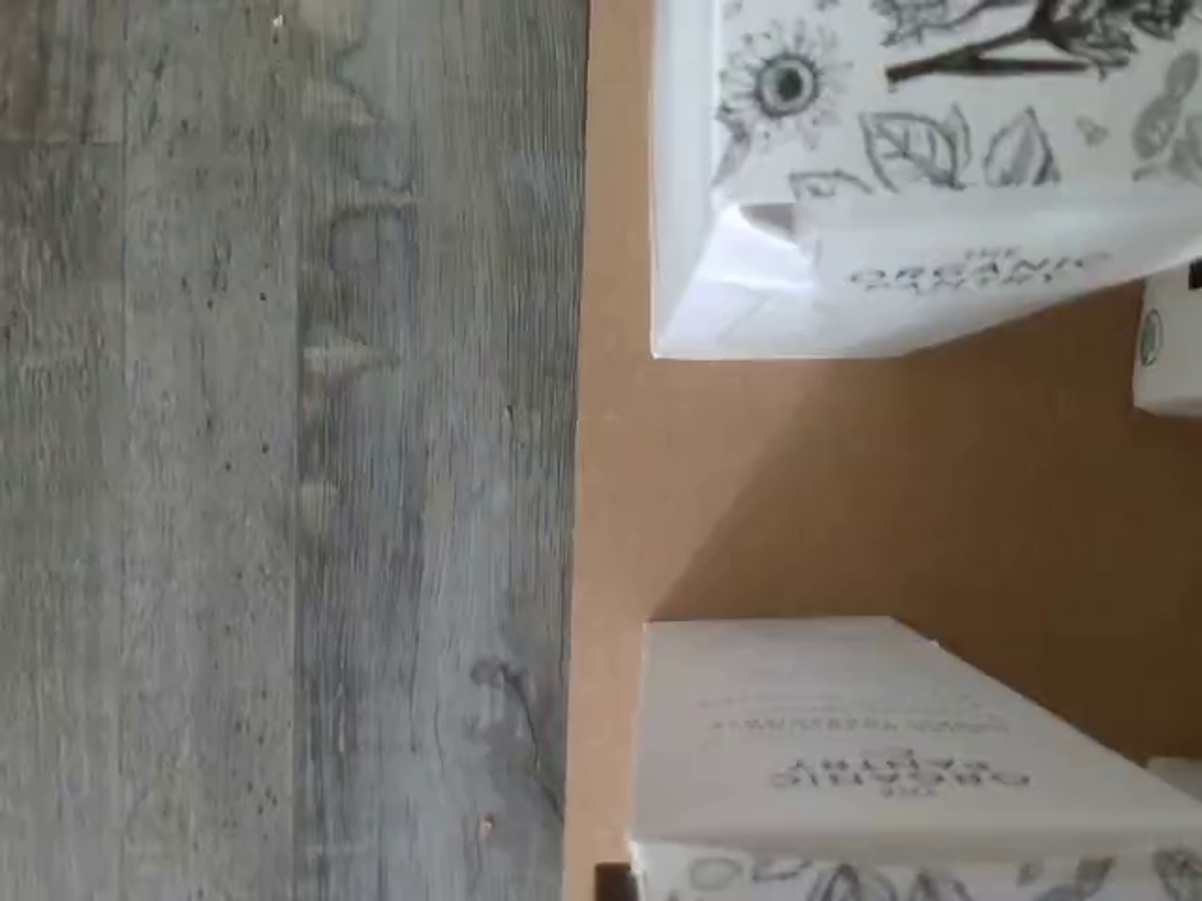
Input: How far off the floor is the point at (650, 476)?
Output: Approximately 7.0 cm
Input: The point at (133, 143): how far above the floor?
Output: Approximately 0.0 cm
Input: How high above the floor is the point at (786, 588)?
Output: Approximately 7.2 cm
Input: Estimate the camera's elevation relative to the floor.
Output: Approximately 37.2 cm
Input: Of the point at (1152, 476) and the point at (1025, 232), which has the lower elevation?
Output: The point at (1152, 476)
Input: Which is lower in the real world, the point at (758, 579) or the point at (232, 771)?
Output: The point at (232, 771)
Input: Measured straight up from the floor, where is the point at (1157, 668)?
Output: Approximately 7.8 cm
